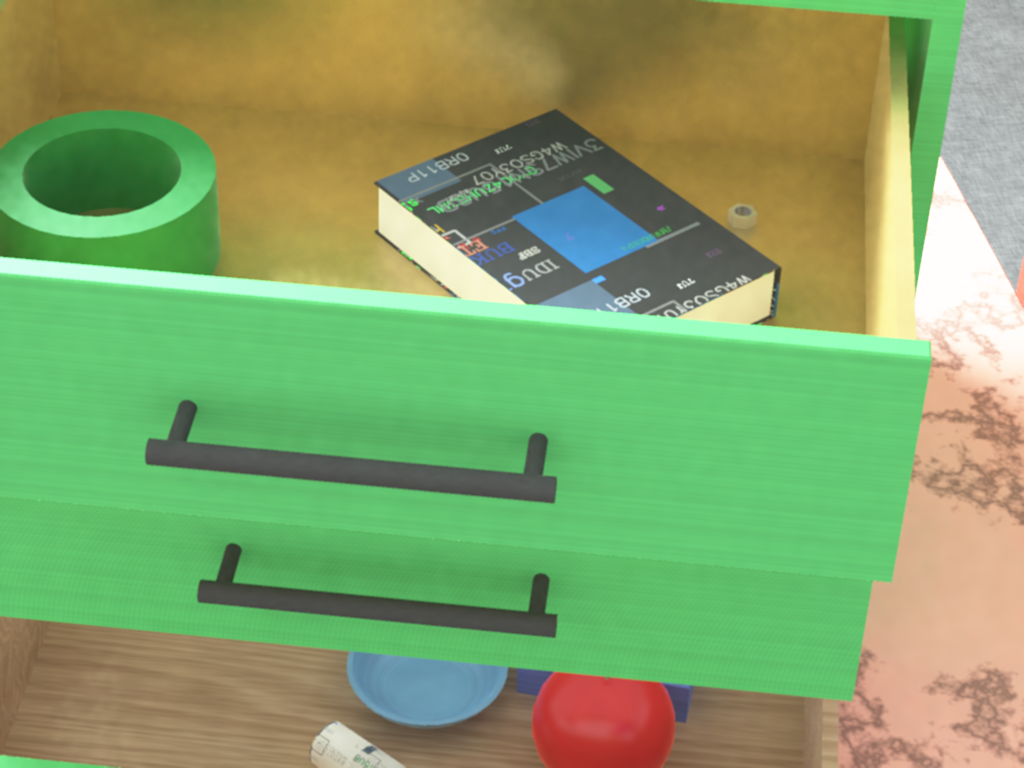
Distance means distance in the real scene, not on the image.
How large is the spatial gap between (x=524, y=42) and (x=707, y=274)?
19.0cm

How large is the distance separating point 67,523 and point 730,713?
40.5 cm

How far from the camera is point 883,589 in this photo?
1433mm

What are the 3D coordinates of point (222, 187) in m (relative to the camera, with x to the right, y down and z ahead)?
(-0.149, -0.101, 1.221)

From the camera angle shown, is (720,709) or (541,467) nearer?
(541,467)

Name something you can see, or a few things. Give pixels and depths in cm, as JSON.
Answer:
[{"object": "nut", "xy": [742, 216], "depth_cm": 120.2}, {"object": "book", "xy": [569, 230], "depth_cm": 114.7}]

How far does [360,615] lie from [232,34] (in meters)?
0.339

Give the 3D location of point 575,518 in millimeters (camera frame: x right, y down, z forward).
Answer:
(27, 57, 1005)

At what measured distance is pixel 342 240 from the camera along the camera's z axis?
1.188m

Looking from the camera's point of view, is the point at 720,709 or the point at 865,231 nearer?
the point at 865,231

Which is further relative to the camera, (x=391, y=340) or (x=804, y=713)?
(x=804, y=713)

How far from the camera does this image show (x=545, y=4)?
4.003ft

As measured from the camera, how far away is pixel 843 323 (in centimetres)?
114.7

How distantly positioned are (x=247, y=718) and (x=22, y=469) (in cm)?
33.3

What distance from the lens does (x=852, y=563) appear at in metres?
1.004

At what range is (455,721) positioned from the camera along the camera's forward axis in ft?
4.226

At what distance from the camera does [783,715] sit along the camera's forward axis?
132.7 centimetres

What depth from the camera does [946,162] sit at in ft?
10.492
